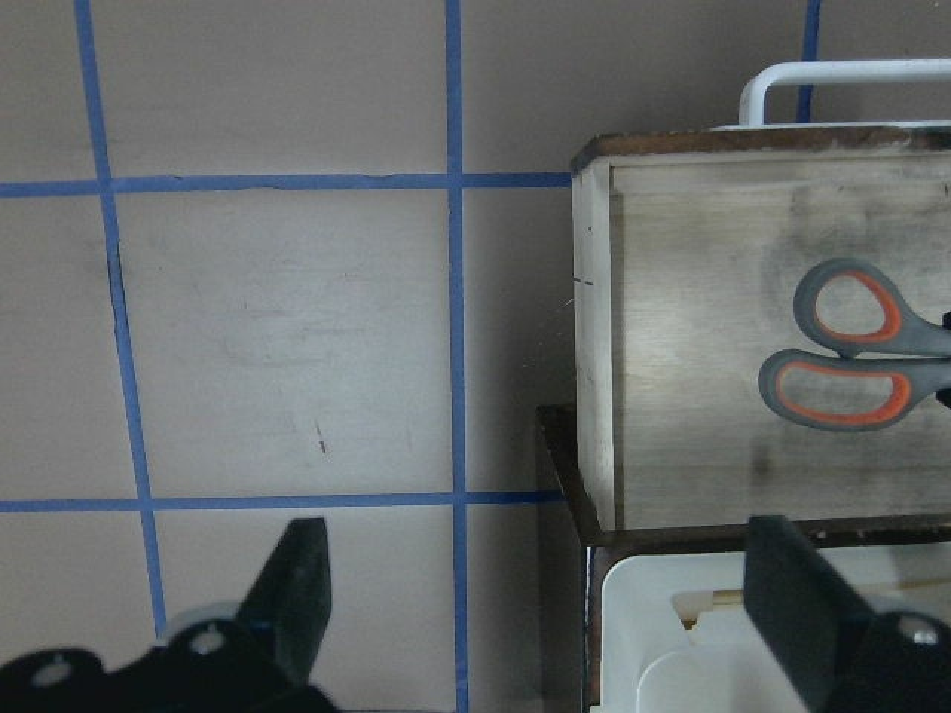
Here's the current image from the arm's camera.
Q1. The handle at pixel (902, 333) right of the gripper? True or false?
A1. True.

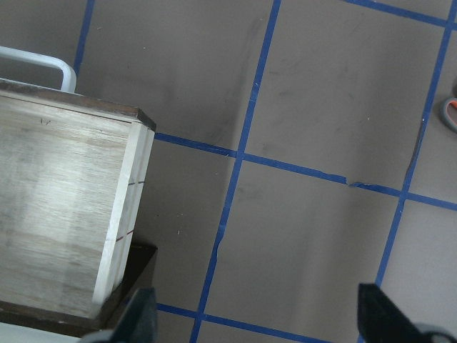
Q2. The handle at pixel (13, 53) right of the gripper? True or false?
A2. False.

